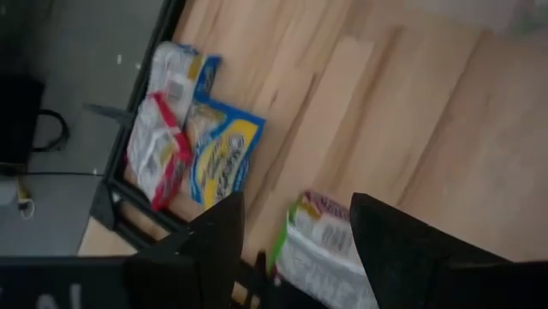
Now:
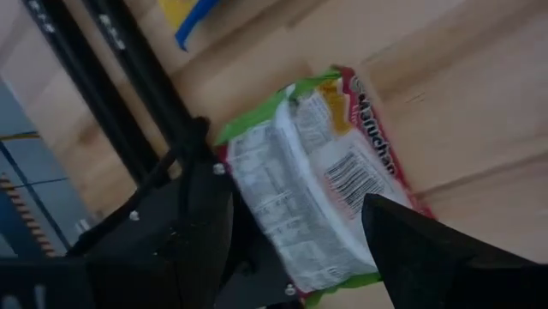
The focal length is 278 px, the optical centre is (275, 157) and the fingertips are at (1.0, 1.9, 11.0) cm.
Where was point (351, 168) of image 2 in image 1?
[332, 231]
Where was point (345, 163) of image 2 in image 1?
[327, 231]
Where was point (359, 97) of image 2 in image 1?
[317, 199]
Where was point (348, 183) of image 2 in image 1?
[335, 239]
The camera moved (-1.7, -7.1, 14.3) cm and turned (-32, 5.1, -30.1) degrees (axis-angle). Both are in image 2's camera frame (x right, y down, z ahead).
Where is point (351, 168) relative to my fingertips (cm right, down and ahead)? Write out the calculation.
Match in image 1: (332, 231)
Lens distortion: small
Without the rotation = (332, 231) rotated by (32, -5.1, 30.1) degrees = (303, 91)
Shift in y = 91 - 168 = -77 px
Pixels from centre = 91 - 157 = -66 px
Depth = (focal length * move down - pixels from centre * move ahead) / shift = (278 * (-7.1) - (-66) * 14.3) / (-77) = (-1973.8 - (-943.8)) / (-77) = -1030 / (-77) = 13.4 cm
Right of the camera = (x - centre x) * depth / focal length = (351 - 275) * 13.4 / 278 = 3.7 cm
Down from the camera = (y - centre y) * depth / focal length = (168 - 157) * 13.4 / 278 = 0.5 cm
From the fingertips = (right, down, depth) - fingertips = (3.7, 0.5, 13.4) - (1.0, 1.9, 11.0) = (2.7, -1.4, 2.4) cm
Would the fingertips close on that exact spot? no
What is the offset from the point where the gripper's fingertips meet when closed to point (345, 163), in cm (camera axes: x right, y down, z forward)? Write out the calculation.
Match in image 1: (327, 231)
Lens distortion: small
Without the rotation = (327, 231) rotated by (32, -5.1, 30.1) degrees = (299, 88)
Shift in y = 88 - 163 = -75 px
Pixels from centre = 88 - 157 = -69 px
Depth = (focal length * move down - pixels from centre * move ahead) / shift = (278 * (-7.1) - (-69) * 14.3) / (-75) = (-1973.8 - (-986.7)) / (-75) = -987.1 / (-75) = 13.2 cm
Right of the camera = (x - centre x) * depth / focal length = (345 - 275) * 13.2 / 278 = 3.3 cm
Down from the camera = (y - centre y) * depth / focal length = (163 - 157) * 13.2 / 278 = 0.3 cm
From the fingertips = (right, down, depth) - fingertips = (3.3, 0.3, 13.2) - (1.0, 1.9, 11.0) = (2.3, -1.6, 2.2) cm
Would the fingertips close on that exact spot? no
